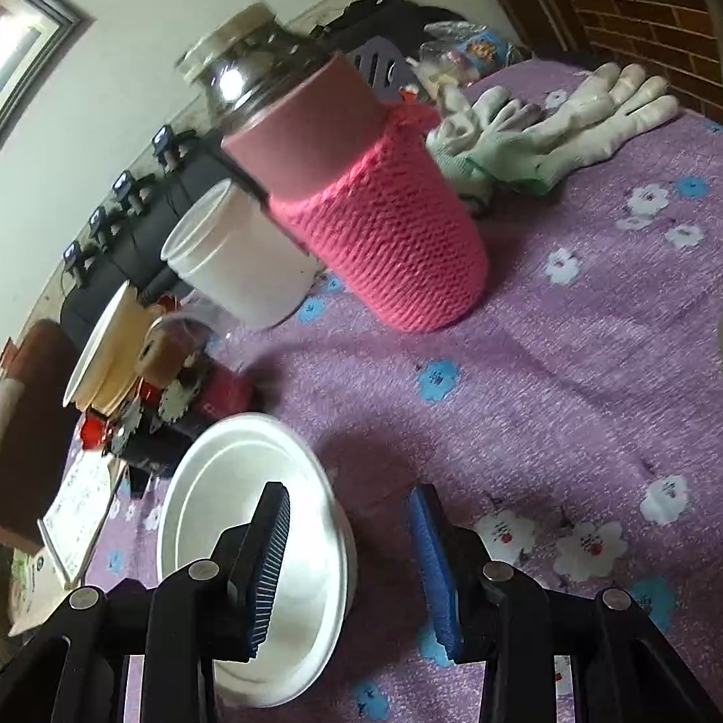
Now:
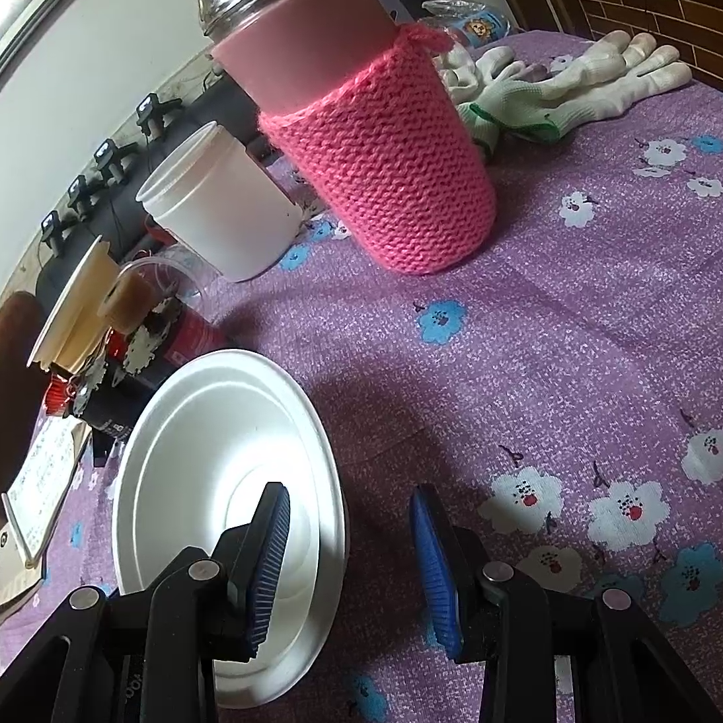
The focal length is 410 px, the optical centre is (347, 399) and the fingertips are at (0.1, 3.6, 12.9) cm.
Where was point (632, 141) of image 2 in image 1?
[617, 189]
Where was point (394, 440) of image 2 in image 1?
[396, 485]
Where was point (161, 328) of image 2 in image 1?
[193, 382]
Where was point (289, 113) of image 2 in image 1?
[294, 202]
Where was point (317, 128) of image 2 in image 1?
[320, 218]
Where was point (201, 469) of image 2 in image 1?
[232, 511]
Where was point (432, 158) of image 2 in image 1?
[425, 236]
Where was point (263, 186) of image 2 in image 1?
[278, 243]
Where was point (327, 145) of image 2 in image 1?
[330, 231]
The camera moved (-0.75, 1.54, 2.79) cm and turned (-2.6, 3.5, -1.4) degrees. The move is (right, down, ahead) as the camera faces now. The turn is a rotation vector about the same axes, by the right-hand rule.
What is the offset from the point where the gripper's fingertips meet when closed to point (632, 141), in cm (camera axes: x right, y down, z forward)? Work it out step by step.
Match in image 1: (617, 189)
Lens distortion: too large to triangulate
Depth by eye ≈ 14.2 cm
Right of the camera ≈ 15.0 cm
Down from the camera ≈ -13.5 cm
From the fingertips = (right, down, depth) - fingertips = (15.0, -13.5, 14.2) - (0.1, 3.6, 12.9) = (14.9, -17.1, 1.3) cm
If I closed now, would that point be between the fingertips? no
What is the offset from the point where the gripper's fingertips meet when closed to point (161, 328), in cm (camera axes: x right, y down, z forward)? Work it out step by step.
Match in image 1: (193, 382)
Lens distortion: too large to triangulate
Depth by eye ≈ 20.9 cm
Right of the camera ≈ -10.3 cm
Down from the camera ≈ -4.0 cm
From the fingertips = (right, down, depth) - fingertips = (-10.3, -4.0, 20.9) - (0.1, 3.6, 12.9) = (-10.4, -7.6, 8.0) cm
If I closed now, would that point be between the fingertips? no
